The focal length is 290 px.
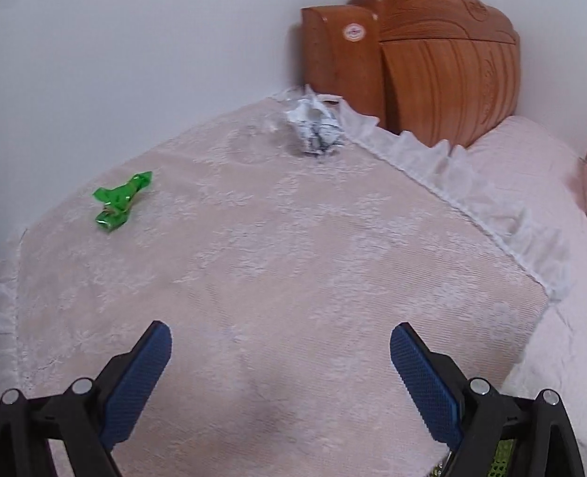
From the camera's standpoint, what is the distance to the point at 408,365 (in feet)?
0.306

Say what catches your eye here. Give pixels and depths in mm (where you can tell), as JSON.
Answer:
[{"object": "crumpled paper ball", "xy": [316, 127], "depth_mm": 376}, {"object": "green wrapper", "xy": [122, 202], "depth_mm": 325}, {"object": "lace-covered table", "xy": [286, 274]}, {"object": "wall", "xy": [98, 63], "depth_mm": 302}]

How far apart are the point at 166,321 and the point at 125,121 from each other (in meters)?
0.347

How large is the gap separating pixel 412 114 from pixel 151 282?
0.612 meters

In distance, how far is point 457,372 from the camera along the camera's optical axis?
0.074 m

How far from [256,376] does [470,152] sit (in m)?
1.071

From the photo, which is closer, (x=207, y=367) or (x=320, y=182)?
(x=207, y=367)

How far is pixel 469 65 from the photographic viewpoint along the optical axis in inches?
25.88

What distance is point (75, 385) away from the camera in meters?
0.059

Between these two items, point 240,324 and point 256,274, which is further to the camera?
point 256,274

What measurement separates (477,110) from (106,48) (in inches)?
41.87

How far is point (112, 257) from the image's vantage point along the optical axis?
30.7cm

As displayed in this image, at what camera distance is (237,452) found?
17.7 centimetres

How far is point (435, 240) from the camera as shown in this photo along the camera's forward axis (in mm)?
292

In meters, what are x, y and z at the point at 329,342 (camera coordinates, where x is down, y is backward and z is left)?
(0.088, -0.233, -0.031)

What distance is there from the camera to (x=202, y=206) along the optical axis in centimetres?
34.9

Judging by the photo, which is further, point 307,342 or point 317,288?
point 317,288

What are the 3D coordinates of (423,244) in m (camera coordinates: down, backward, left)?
(0.005, -0.289, -0.140)
